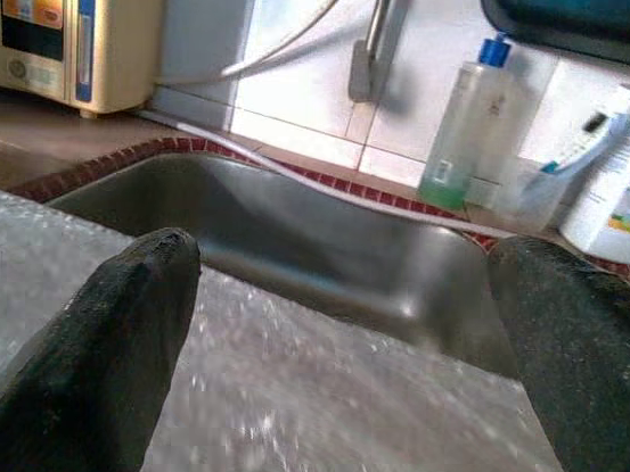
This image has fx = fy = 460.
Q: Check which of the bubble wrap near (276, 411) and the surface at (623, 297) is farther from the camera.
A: bubble wrap near (276, 411)
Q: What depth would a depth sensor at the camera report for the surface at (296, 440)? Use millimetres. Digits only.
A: 169
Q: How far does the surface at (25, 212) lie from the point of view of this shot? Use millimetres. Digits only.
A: 254
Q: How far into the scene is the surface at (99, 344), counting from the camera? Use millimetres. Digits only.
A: 61
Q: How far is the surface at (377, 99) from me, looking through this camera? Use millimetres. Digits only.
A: 580
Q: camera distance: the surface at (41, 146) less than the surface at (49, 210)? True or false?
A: False
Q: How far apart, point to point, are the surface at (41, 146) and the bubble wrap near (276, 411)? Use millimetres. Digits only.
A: 371
